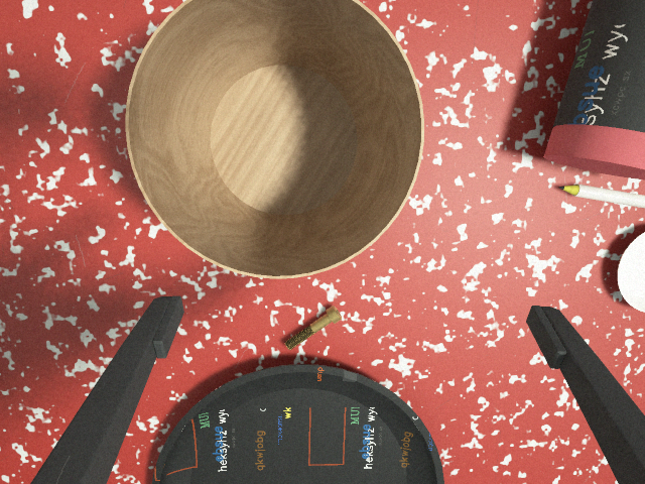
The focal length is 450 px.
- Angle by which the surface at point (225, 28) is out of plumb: 5 deg
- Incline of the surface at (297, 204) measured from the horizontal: 0 deg
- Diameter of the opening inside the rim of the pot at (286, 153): 10.0cm
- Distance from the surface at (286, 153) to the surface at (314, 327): 9.8cm
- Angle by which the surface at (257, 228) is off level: 78 deg
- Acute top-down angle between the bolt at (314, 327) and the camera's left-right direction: 35 deg
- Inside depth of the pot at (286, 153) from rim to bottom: 8.6cm
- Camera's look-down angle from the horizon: 79 deg
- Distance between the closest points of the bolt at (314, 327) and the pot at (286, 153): 5.2cm
